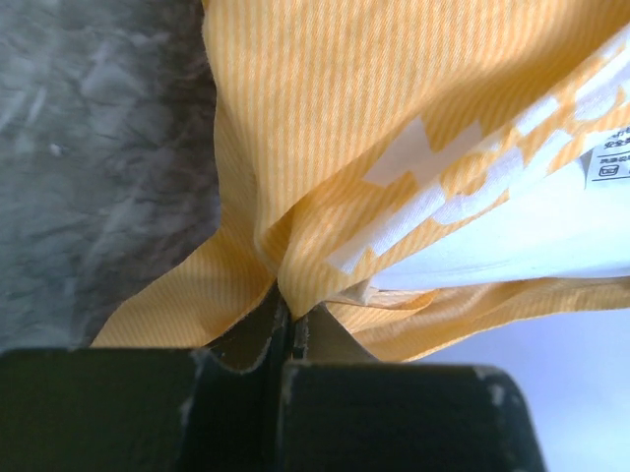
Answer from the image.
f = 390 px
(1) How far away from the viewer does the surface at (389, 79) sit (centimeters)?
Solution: 9.8 centimeters
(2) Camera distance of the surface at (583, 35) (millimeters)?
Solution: 94 millimeters
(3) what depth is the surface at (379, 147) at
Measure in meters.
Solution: 0.106 meters
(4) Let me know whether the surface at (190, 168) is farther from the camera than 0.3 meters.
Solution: no
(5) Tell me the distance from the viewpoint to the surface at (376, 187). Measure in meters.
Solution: 0.106 meters
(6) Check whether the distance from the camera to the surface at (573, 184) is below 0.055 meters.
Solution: no
